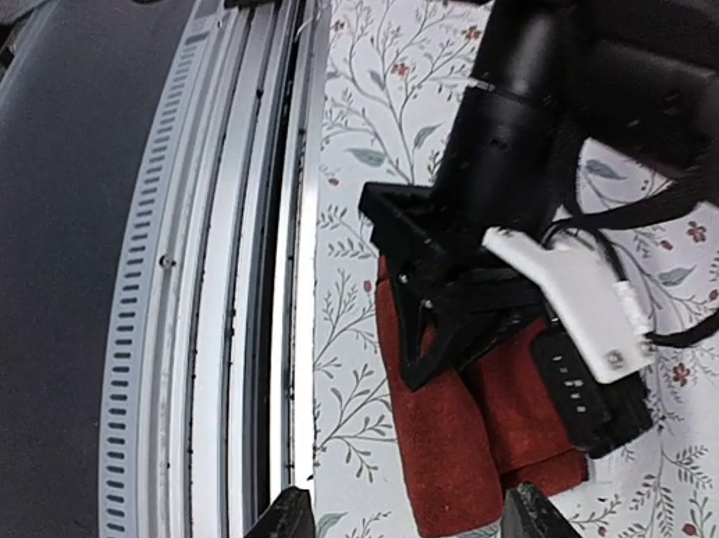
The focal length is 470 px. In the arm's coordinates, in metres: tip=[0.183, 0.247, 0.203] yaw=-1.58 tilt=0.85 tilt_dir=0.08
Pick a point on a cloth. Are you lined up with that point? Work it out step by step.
Cloth: pixel (481, 434)
Where the gripper would land, going straight down: (439, 477)
Offset right in the image: about 0.022 m
Offset up in the image: about 0.021 m
Image right, in the arm's axes = (cos(yaw), sin(yaw)) = (cos(-1.58), sin(-1.58)) = (-0.009, -1.000)
Image up, in the arm's axes = (-sin(yaw), cos(yaw)) = (1.000, -0.009)
Move = offset right * image right + offset up * image up = 0.022 * (-0.009, -1.000) + 0.021 * (1.000, -0.009) = (0.021, -0.022) m
Target = tip + move = (0.183, 0.247) + (0.021, -0.022) = (0.204, 0.225) m
Distance to move = sqrt(0.021^2 + (-0.022)^2) = 0.030 m
Lined up (within 0.02 m)? 0.030 >= 0.02, so no
